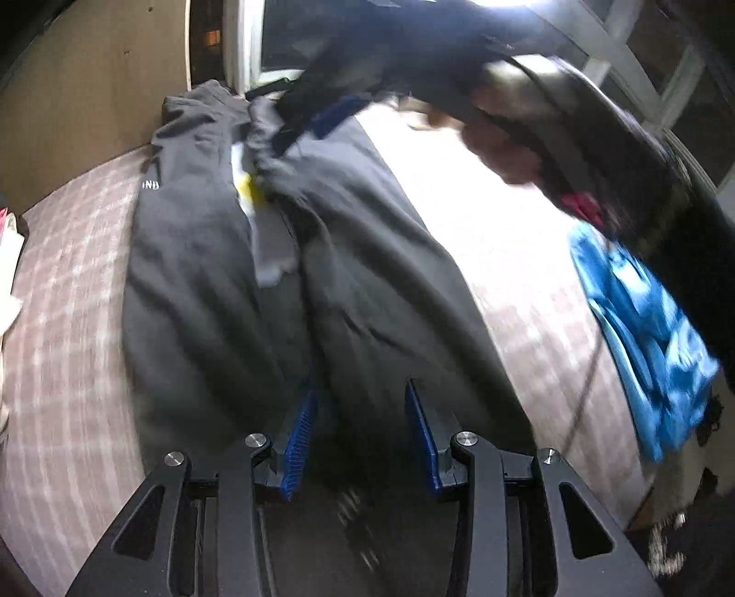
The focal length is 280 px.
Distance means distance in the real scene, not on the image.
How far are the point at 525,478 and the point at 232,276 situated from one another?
0.179 meters

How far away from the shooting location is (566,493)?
0.049 m

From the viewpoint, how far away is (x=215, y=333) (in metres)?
0.147

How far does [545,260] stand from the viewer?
0.847 ft

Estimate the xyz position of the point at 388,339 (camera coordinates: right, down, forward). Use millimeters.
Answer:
(15, 18, 172)

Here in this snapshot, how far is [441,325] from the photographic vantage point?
0.182 meters

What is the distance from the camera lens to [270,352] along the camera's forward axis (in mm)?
151

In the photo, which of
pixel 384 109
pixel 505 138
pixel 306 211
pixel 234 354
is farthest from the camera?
pixel 384 109

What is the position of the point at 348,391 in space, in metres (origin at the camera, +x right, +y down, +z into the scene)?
(-0.009, 0.046, 0.153)

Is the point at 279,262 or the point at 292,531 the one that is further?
the point at 279,262

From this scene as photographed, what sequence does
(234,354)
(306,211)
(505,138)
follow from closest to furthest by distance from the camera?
(505,138) → (234,354) → (306,211)

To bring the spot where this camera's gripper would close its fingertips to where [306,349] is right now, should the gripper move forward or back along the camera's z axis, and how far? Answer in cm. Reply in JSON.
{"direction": "forward", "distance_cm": 3.2}

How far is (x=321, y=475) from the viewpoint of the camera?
131mm

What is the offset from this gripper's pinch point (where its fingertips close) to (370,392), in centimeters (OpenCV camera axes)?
(0.4, 1.2, 2.4)

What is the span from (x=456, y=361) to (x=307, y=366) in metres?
0.093

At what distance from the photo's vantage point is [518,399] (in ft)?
0.588

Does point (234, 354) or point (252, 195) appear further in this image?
point (252, 195)

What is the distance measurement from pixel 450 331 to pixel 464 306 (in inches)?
1.02

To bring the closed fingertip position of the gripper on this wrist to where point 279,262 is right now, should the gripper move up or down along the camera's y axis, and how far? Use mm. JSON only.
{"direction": "up", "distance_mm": 67}

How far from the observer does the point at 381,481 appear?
0.133 meters

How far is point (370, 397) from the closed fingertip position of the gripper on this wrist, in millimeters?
27

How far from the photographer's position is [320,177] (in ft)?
0.733

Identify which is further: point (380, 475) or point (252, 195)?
point (252, 195)

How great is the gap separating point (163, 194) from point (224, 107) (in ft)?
0.570

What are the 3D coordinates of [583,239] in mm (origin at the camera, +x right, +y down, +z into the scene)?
(271, -87, 263)

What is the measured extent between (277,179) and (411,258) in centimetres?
12.4

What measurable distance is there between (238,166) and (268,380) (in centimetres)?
20.1
